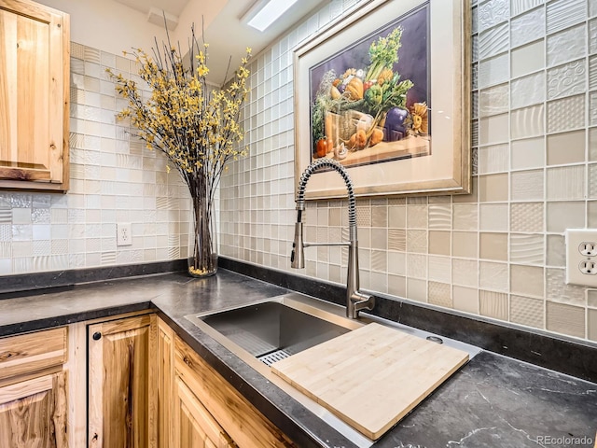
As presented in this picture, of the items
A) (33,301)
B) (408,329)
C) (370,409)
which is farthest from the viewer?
(33,301)

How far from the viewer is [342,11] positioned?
1.14 meters

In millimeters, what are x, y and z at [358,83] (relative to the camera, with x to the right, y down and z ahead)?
(209, -489, 1061)

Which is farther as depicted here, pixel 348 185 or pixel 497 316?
pixel 348 185

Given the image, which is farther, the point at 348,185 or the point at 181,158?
the point at 181,158

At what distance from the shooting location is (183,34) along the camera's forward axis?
1.61 meters

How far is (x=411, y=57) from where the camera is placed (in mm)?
898

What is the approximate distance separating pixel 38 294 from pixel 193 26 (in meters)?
1.40

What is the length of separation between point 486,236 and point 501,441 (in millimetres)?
461

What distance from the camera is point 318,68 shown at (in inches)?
47.8

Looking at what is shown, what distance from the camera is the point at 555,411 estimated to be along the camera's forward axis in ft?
1.71

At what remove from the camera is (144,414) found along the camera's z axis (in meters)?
1.19

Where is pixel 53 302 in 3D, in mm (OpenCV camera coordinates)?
(-938, 302, 1167)

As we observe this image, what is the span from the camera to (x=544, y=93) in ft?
2.20

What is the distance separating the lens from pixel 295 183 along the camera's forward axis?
4.42 ft

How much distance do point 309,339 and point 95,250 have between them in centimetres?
119

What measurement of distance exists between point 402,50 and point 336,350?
0.88 meters

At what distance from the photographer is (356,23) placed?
105cm

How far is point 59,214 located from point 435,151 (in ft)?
5.35

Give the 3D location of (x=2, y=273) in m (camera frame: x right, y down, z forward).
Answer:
(-1.28, 0.22, 1.31)

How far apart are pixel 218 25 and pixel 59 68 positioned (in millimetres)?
671

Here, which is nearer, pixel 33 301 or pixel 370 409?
pixel 370 409

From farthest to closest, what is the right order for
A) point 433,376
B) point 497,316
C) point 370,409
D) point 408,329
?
point 408,329 > point 497,316 > point 433,376 > point 370,409
